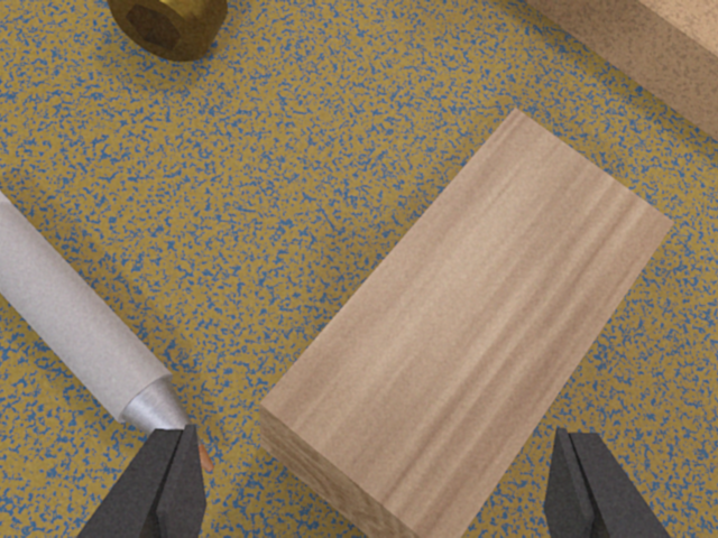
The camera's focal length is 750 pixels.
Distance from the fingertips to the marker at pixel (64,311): 10.1 cm.
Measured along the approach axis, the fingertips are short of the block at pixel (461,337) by 4.1 cm.
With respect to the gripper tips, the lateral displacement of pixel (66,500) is 7.3 cm to the left.
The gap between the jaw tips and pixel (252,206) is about 11.7 cm.
